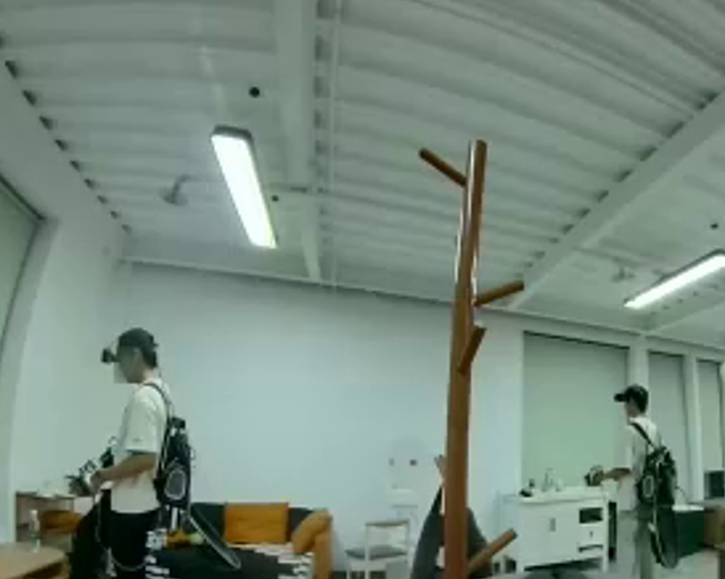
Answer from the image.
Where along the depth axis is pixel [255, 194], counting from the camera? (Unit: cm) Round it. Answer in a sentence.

The z-distance from the camera to pixel [255, 194] is 343 centimetres.

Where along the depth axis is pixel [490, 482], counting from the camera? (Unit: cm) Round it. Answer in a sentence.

The z-distance from the camera to pixel [490, 482] is 488 centimetres.

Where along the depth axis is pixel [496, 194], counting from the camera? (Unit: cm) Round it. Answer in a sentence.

The z-distance from the camera to pixel [496, 194] is 375 centimetres.

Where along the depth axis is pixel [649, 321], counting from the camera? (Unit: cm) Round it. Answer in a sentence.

The z-distance from the camera to pixel [649, 321] is 513 centimetres.

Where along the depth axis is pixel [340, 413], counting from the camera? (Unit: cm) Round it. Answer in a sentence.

The z-distance from the camera to pixel [340, 413] is 523 centimetres.

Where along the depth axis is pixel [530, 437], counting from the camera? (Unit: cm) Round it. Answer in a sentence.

The z-distance from the camera to pixel [530, 437] is 516 centimetres.

